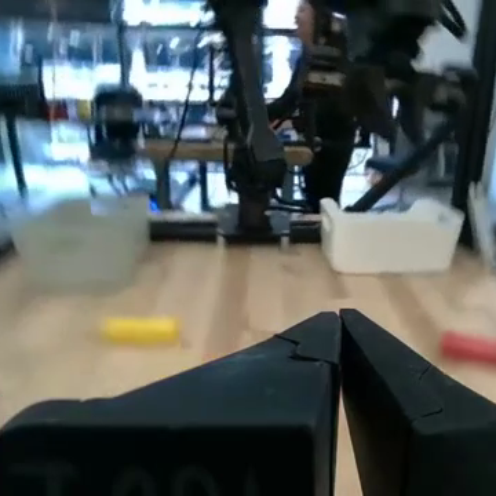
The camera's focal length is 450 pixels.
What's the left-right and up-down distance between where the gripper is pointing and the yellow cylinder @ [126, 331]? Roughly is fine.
18 centimetres left and 17 centimetres down.

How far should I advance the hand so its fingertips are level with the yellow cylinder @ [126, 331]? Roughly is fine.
30 centimetres.

